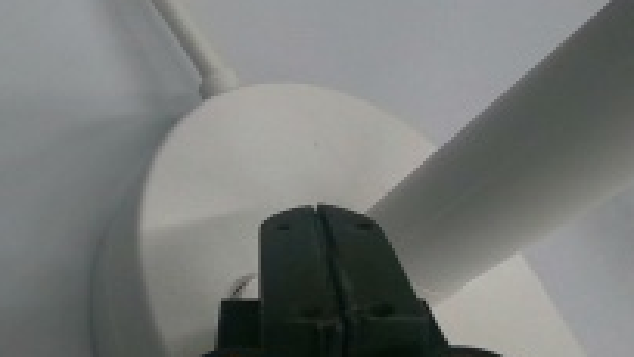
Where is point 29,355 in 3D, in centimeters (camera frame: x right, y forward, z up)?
(-5.5, 12.3, -3.4)

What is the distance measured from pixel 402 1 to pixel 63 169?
16.4cm

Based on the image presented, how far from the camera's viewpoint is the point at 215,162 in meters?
0.133

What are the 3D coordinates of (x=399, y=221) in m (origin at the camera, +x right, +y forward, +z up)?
(0.012, 0.100, -0.006)

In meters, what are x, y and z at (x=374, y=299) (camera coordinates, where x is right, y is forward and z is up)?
(0.007, 0.079, -0.014)

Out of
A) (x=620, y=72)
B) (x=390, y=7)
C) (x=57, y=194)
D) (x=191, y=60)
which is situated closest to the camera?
(x=620, y=72)

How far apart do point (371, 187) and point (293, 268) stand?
0.069 metres

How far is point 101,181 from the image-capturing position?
0.499ft

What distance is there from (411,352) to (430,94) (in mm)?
179

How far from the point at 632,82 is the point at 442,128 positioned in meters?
0.150

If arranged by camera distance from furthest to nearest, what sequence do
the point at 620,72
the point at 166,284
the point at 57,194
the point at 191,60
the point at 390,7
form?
the point at 390,7 → the point at 191,60 → the point at 57,194 → the point at 166,284 → the point at 620,72

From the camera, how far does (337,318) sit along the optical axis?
7.6cm

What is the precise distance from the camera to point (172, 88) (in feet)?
0.590

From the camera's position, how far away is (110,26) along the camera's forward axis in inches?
7.07

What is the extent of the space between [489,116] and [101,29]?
0.374 ft

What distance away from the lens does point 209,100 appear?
14.2 centimetres

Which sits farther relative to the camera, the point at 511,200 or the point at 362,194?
the point at 362,194

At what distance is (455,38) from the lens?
0.275 metres

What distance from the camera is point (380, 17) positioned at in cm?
25.5

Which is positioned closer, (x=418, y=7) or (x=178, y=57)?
(x=178, y=57)

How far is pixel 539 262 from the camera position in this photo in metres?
0.228

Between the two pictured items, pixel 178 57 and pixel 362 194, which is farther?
pixel 178 57
